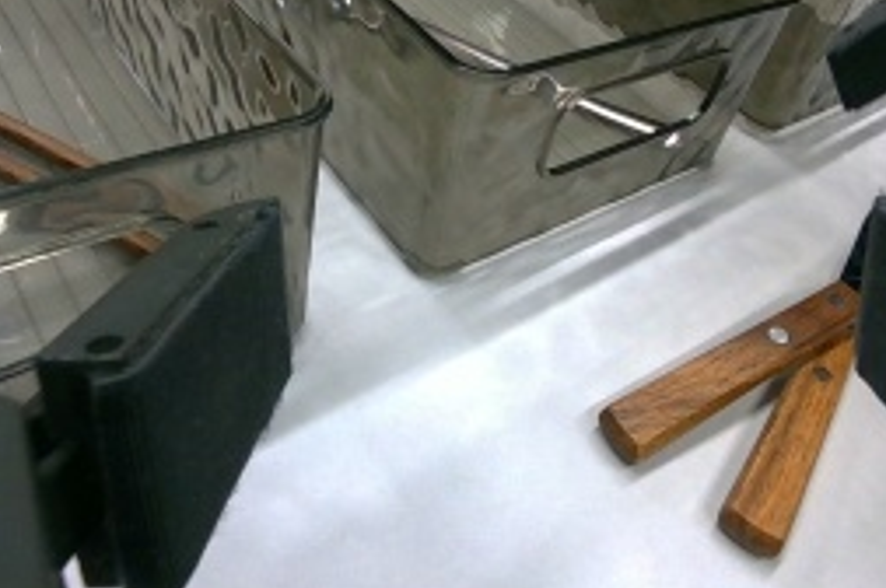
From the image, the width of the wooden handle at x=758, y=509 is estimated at 1.4 cm.
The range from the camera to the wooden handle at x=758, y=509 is 18.7 cm.
